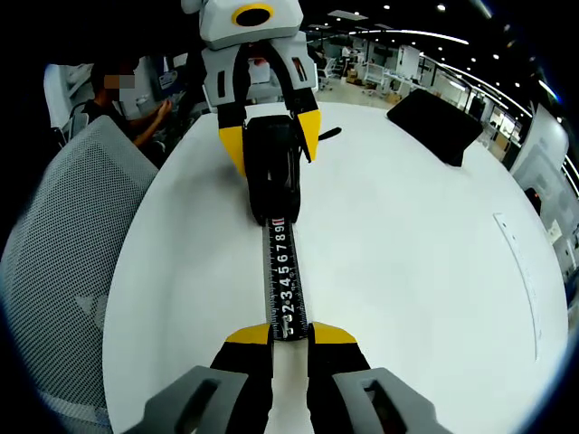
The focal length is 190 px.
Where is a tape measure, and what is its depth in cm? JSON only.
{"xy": [288, 320], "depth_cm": 11.7}
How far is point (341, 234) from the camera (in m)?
0.17
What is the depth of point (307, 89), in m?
0.13
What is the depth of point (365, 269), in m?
0.15
